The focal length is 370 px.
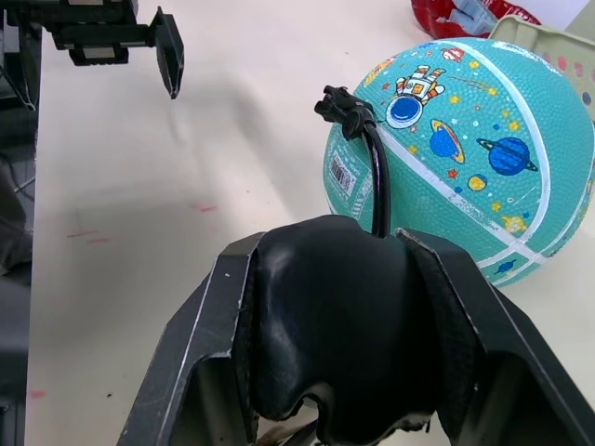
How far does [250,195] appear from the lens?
0.33 metres

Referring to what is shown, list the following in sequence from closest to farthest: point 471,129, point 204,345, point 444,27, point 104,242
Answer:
1. point 204,345
2. point 471,129
3. point 104,242
4. point 444,27

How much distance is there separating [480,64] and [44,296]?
312 millimetres

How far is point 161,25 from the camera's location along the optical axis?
0.26 m

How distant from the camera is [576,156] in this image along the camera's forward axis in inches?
7.41

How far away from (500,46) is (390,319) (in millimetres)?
203

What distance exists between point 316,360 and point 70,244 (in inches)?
10.98

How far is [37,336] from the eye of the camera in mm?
230

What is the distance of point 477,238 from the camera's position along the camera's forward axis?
19.1 centimetres

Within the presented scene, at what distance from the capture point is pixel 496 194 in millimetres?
183

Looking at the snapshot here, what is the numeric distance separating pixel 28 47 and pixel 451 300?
0.880 feet

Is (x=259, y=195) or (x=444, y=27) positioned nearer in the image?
(x=259, y=195)

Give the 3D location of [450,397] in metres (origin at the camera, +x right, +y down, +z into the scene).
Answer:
(0.027, 0.032, 0.065)

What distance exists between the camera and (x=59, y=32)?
0.24 m

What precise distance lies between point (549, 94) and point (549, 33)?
10.91 inches

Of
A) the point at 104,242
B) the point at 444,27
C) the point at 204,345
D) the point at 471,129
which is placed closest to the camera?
the point at 204,345

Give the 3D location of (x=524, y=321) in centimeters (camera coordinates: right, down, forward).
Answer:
(3.8, 1.8, 6.1)

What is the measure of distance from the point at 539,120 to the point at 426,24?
0.53 m

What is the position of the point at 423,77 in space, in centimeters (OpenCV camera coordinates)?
(6.9, -7.8, 20.2)

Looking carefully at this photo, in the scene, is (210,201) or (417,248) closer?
(417,248)

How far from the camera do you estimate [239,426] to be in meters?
0.06

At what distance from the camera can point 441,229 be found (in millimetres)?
193

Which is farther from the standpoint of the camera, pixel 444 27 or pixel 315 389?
pixel 444 27
